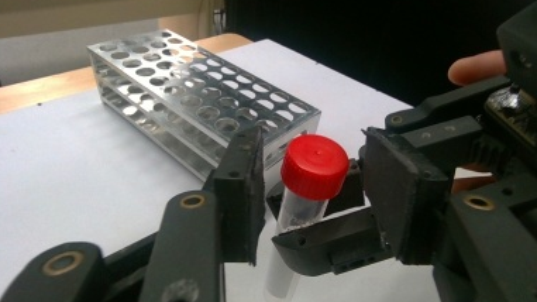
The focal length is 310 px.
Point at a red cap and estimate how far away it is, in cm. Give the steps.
Position in the image: (313, 165)
Opposite edges: (287, 157), (343, 178)
Span in pixels = √((343 − 287)² + (178 − 157)²) = 60 px
Real span ≈ 1.9 cm
Depth = focal length × real span / span in pixels = 310 × 1.9 / 60 = 9.8 cm
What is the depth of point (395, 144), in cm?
9.5
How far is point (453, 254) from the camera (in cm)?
7.3
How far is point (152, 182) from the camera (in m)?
0.29
